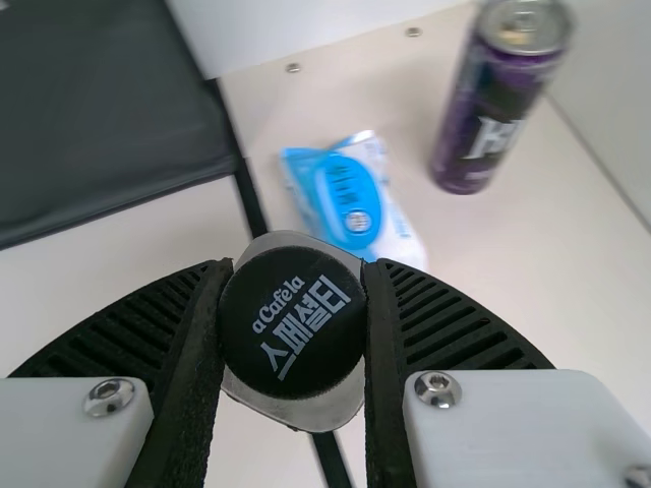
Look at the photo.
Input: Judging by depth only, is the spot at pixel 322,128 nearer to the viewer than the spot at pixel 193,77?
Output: no
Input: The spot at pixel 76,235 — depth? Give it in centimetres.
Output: ~36.1 centimeters
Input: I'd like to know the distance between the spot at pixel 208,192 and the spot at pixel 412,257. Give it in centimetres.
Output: ~19.9 centimeters
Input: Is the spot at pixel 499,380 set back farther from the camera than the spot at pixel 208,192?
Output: no
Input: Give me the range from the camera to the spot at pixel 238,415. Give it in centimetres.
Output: ~29.3 centimeters
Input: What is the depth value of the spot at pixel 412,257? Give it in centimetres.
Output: ~29.3 centimeters
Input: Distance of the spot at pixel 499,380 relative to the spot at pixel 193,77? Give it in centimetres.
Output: ~29.3 centimeters
